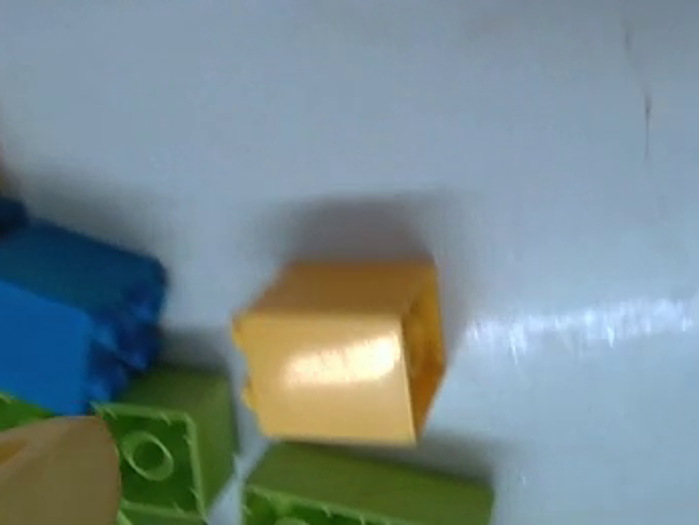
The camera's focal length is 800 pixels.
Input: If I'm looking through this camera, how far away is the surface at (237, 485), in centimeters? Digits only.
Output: 24.6
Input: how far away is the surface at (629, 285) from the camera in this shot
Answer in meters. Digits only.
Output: 0.184
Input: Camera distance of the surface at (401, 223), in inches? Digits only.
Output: 7.7
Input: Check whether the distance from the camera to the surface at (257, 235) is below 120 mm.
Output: No
